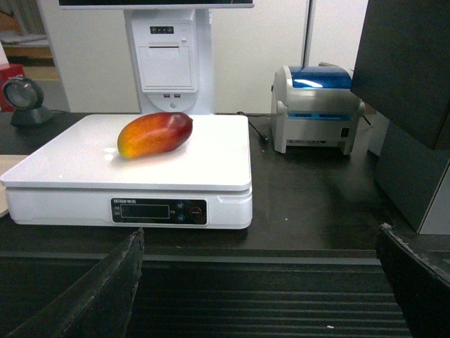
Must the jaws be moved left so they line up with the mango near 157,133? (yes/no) Yes.
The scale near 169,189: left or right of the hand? Relative to my fingers, the scale near 169,189 is on my left.
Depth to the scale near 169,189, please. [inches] The range from the camera to the scale near 169,189 is 14.8 inches.
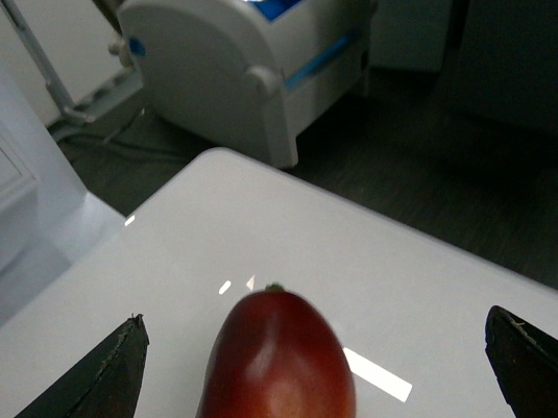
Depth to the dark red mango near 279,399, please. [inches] The range from the camera to the dark red mango near 279,399 is 6.0 inches.
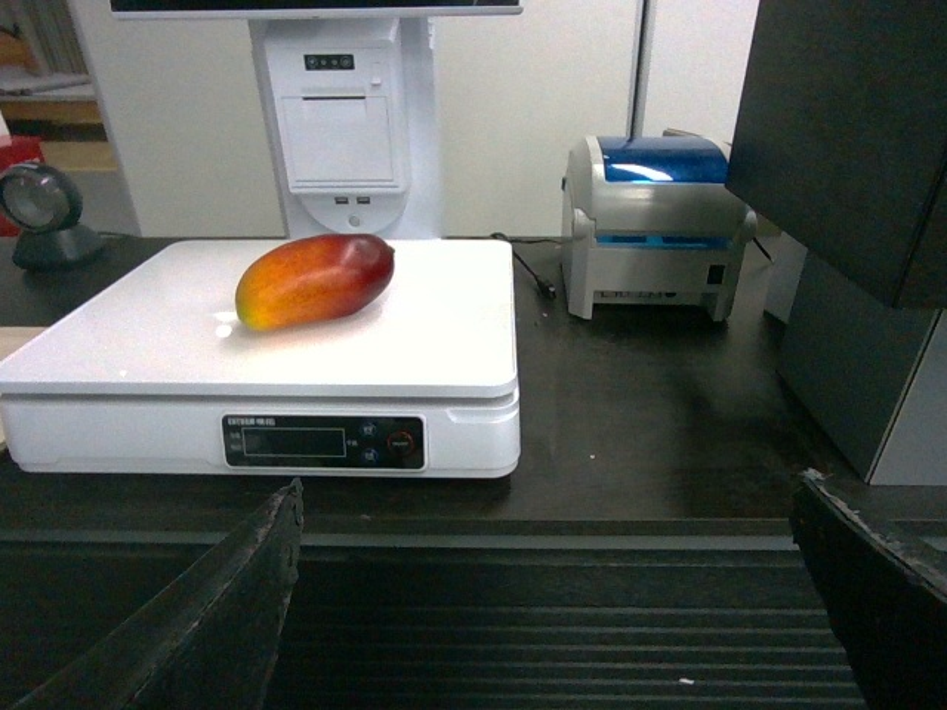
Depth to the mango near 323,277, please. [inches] The range from the camera to the mango near 323,277 is 16.5 inches.
